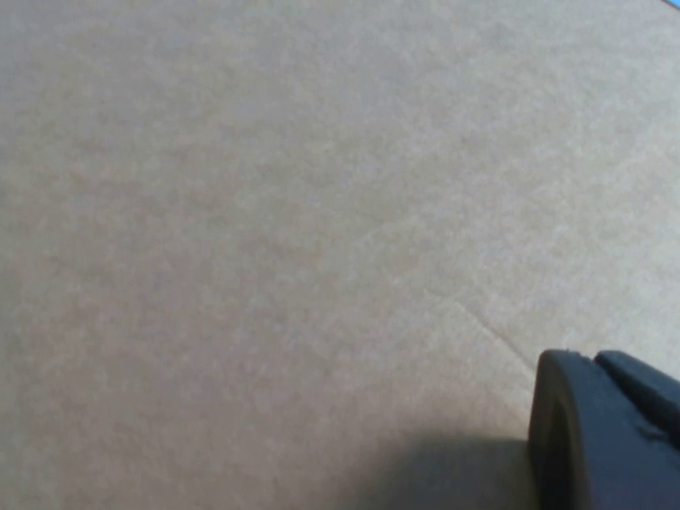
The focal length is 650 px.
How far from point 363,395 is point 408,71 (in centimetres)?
10.5

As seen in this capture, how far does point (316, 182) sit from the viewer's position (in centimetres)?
15.9

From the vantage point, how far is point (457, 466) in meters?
0.122

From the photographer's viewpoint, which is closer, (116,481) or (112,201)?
(116,481)

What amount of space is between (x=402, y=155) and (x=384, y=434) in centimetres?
7.6

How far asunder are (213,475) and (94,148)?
0.273 feet

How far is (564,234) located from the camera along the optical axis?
0.533 feet

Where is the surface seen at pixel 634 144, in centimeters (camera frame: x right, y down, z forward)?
(8.4, -3.2, 18.8)

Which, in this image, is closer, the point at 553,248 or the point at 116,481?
the point at 116,481

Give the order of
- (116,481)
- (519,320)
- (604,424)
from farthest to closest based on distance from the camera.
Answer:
(519,320) > (116,481) > (604,424)

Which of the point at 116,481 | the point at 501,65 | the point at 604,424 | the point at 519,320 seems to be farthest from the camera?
the point at 501,65

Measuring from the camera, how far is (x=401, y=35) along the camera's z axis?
20.1cm

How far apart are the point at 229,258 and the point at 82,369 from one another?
0.122ft

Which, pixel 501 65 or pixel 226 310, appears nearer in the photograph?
pixel 226 310

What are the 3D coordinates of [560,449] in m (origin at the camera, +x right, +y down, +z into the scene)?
(0.033, 0.029, 0.099)

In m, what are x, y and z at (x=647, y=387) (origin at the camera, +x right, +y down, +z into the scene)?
(0.046, 0.020, 0.098)

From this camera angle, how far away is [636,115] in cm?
19.7

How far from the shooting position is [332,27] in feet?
0.650

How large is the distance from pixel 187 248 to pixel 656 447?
0.097 m

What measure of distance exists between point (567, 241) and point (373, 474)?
0.258 ft

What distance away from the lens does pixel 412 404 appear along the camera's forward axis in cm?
12.8

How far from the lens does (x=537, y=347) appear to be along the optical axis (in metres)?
0.141

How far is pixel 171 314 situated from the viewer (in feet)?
0.430
